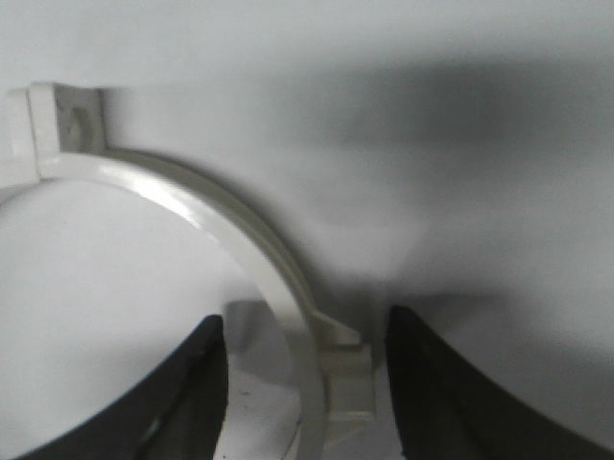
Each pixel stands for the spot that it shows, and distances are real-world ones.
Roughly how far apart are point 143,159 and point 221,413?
2.43 inches

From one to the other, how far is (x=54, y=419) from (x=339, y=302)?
0.091 meters

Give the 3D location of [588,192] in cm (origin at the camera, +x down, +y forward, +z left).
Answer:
(-0.6, 11.5, -6.9)

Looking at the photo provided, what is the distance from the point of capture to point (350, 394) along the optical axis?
4.33 inches

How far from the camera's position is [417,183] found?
0.119 meters

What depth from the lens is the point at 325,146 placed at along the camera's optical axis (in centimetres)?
11.9

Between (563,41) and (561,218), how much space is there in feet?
0.136

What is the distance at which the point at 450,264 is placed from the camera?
121 mm

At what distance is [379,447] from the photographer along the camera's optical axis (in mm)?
130

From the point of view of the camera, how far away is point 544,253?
0.119 m

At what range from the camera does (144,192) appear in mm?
108

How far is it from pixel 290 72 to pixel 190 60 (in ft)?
0.084

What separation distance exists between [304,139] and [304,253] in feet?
0.097

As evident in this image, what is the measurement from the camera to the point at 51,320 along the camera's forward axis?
0.136m

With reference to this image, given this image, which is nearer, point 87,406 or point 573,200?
point 573,200

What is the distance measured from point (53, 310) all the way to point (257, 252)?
7.0 centimetres

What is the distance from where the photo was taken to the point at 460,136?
0.116m

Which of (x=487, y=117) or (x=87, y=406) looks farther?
(x=87, y=406)

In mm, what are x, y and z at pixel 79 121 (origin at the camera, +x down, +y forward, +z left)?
(-23, 112, 53)

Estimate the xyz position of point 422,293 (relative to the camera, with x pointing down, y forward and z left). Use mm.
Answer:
(19, 123, -31)
